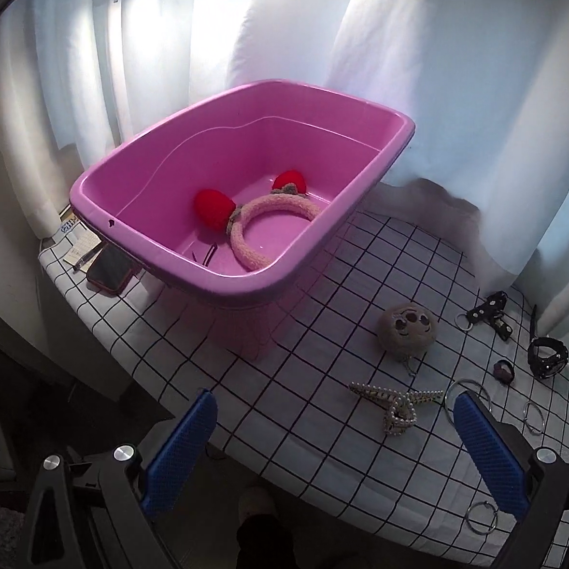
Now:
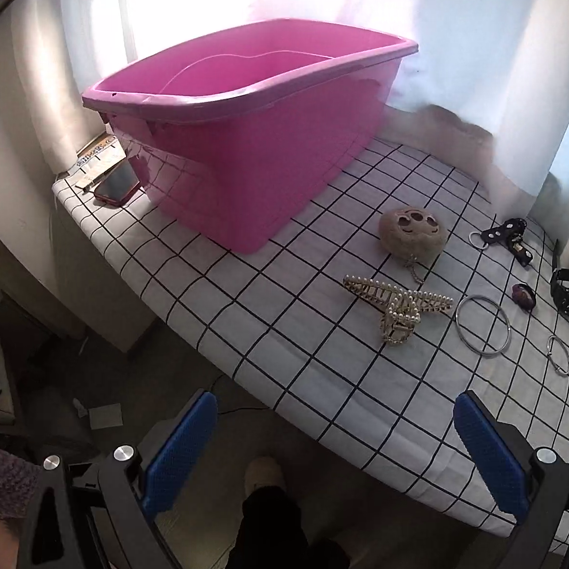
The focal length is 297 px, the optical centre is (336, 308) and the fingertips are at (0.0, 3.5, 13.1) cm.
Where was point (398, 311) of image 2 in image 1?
[399, 416]
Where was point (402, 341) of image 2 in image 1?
[400, 433]
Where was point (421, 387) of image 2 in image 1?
[417, 467]
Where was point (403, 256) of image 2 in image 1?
[399, 354]
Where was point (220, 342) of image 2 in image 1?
[246, 448]
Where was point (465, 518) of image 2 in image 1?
[457, 558]
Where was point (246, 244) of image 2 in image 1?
[255, 350]
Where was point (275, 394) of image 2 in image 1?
[299, 487]
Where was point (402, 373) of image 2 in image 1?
[401, 458]
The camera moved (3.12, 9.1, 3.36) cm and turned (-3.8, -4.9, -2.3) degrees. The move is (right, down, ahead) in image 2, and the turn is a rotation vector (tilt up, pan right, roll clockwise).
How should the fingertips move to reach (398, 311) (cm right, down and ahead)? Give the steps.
Match in image 1: (399, 416)
Lens distortion: too large to triangulate
Estimated depth ≈ 27.1 cm
Right of the camera = (x - centre x) × depth / focal length = (398 - 336) × 27.1 / 297 = 5.7 cm
Down from the camera = (y - centre y) × depth / focal length = (311 - 308) × 27.1 / 297 = 0.3 cm
From the fingertips = (right, down, depth) - fingertips = (5.7, 0.3, 27.1) - (0.0, 3.5, 13.1) = (5.7, -3.2, 14.0) cm
Would closing now pinch that exact spot? no
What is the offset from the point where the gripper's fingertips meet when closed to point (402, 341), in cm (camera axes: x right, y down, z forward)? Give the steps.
Match in image 1: (400, 433)
Lens distortion: too large to triangulate
Estimated depth ≈ 27.8 cm
Right of the camera ≈ 6.3 cm
Down from the camera ≈ 3.2 cm
From the fingertips = (right, down, depth) - fingertips = (6.3, 3.2, 27.8) - (0.0, 3.5, 13.1) = (6.3, -0.3, 14.7) cm
Would closing now pinch that exact spot? no
